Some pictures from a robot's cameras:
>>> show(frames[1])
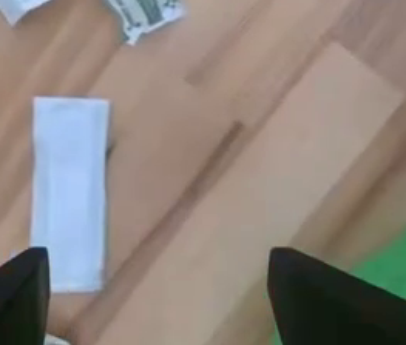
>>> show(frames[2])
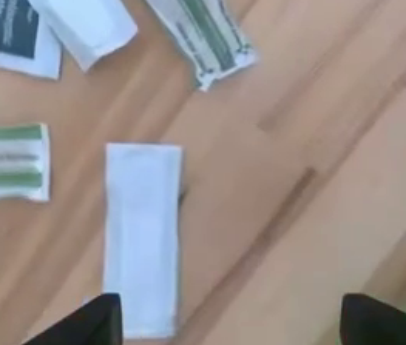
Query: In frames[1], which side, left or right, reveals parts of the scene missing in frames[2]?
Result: right
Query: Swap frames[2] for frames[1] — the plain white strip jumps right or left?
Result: left
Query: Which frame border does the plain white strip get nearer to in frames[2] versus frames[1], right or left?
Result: right
